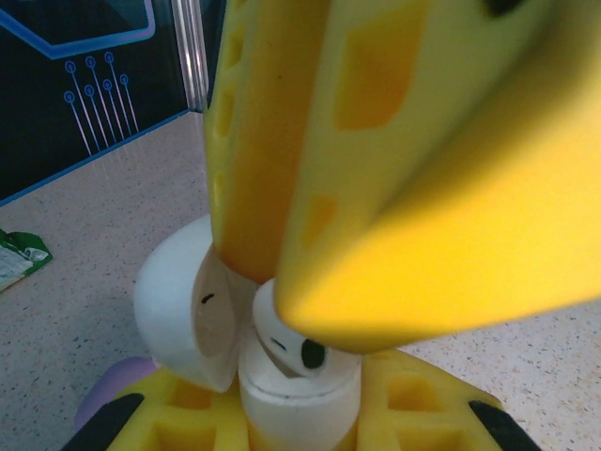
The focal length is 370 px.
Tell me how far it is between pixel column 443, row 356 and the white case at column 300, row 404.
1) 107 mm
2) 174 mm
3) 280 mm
3
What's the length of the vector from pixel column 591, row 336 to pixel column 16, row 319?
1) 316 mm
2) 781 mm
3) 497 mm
3
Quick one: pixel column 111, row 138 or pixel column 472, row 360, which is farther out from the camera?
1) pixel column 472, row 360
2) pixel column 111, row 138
2
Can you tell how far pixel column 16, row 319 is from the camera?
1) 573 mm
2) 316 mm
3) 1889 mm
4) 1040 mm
2
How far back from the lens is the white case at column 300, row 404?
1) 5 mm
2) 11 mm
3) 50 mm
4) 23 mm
3
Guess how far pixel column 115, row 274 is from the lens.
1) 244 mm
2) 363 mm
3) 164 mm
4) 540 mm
2
